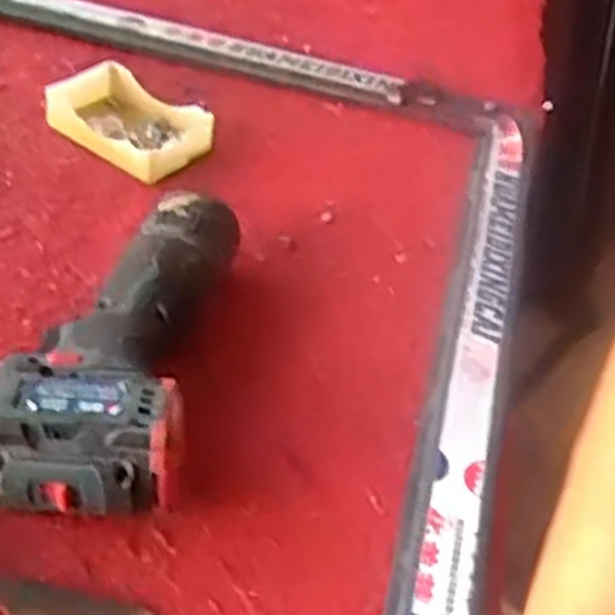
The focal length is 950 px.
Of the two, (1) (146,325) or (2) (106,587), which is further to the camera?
(1) (146,325)

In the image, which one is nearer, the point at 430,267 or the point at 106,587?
the point at 106,587

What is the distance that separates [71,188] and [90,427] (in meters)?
0.249

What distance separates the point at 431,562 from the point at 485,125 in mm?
368

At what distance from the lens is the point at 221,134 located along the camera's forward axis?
63.7cm

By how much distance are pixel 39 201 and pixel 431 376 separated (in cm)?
26.2

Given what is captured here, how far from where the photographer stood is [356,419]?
18.88 inches

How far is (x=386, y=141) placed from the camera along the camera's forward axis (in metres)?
0.682

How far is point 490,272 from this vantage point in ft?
1.878

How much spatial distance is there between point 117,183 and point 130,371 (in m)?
0.215

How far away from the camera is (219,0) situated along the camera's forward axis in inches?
32.68

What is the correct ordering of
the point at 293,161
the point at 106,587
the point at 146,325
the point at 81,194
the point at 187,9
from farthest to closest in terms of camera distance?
the point at 187,9, the point at 293,161, the point at 81,194, the point at 146,325, the point at 106,587

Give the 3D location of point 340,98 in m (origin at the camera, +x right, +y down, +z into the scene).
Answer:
(0.025, -0.157, 0.719)

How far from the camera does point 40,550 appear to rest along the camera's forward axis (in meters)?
0.395

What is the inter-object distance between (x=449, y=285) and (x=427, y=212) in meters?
0.076

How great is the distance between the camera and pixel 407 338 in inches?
20.90

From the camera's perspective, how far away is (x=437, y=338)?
532 millimetres

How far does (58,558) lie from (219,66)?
44.7 centimetres

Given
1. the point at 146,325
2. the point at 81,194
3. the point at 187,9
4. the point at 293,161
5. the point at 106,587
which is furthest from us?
the point at 187,9

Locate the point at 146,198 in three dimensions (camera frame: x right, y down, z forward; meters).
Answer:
(-0.101, -0.069, 0.592)

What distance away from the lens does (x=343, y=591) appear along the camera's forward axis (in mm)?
406

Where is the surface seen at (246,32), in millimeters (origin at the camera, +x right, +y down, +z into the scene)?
(-52, -230, 796)
